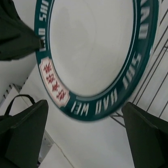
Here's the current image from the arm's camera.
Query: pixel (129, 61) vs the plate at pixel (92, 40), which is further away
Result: The plate at pixel (92, 40) sits farther back.
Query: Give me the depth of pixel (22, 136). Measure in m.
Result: 0.094 m from the camera.
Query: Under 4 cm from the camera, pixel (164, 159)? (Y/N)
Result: N
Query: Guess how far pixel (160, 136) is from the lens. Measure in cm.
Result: That's 7.6 cm.
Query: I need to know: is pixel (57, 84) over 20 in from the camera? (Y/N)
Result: N
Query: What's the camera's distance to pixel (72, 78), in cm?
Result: Maybe 18.3 cm.
